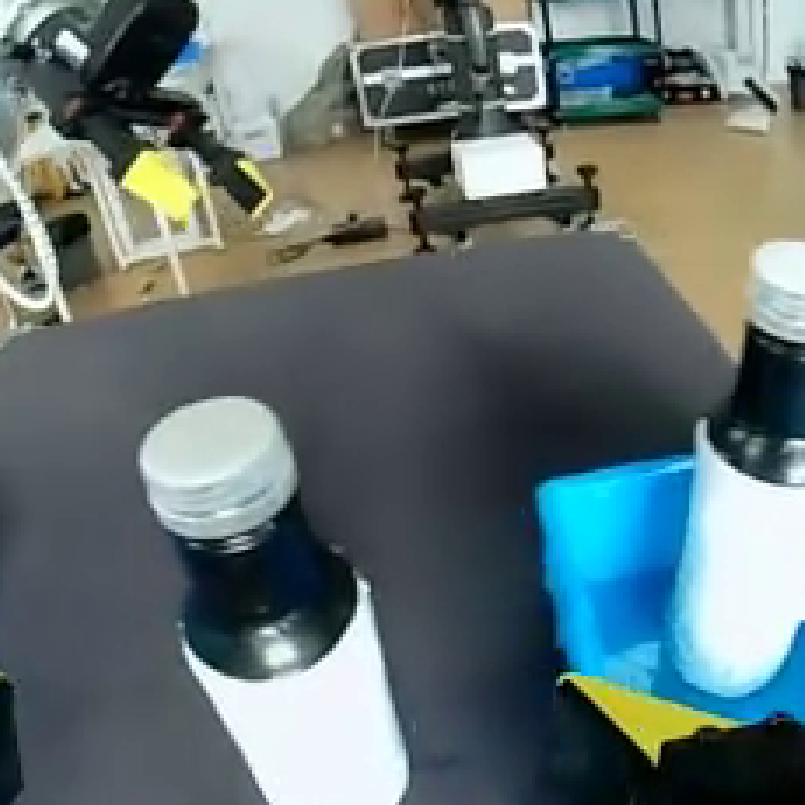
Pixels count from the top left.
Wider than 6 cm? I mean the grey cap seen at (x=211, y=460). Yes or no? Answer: no
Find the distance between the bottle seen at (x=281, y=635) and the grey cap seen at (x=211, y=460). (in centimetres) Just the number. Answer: 6.1
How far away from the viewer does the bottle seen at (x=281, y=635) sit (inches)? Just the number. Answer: 8.5
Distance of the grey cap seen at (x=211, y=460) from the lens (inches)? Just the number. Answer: 7.5
